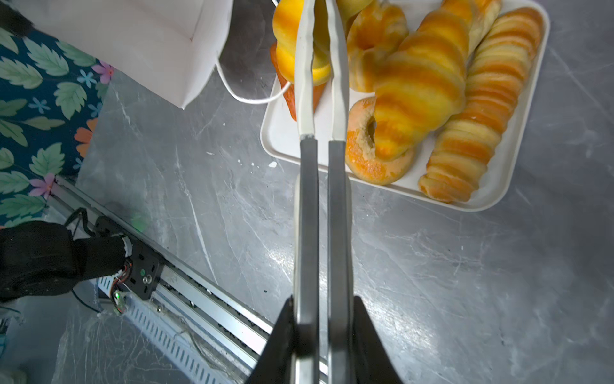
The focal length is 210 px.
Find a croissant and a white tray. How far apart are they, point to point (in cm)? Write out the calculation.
Croissant: pixel (423, 74), depth ~ 17.7 cm
White tray: pixel (278, 131), depth ~ 31.8 cm
Difference across the image ~ 14.7 cm
Depth difference = 31.8 - 17.7 = 14.1 cm
Straight-line distance = sqrt(difference across the image**2 + depth difference**2) = sqrt(14.7**2 + 14.1**2) = 20.4 cm
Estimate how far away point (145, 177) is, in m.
0.41
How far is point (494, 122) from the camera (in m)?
0.21
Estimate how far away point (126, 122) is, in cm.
44.9
